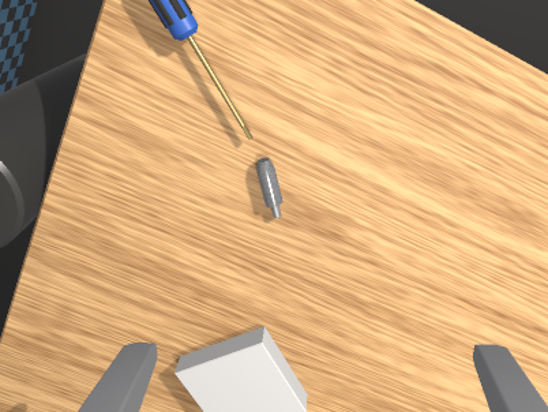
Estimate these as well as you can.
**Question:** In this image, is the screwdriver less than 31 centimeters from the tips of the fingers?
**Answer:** Yes

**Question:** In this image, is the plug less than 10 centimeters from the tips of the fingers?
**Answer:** No

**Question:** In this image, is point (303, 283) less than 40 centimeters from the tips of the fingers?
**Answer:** Yes

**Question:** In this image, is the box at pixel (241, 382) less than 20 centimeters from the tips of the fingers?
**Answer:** No

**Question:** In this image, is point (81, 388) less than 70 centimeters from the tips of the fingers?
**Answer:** Yes

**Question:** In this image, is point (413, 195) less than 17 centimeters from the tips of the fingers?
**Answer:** No

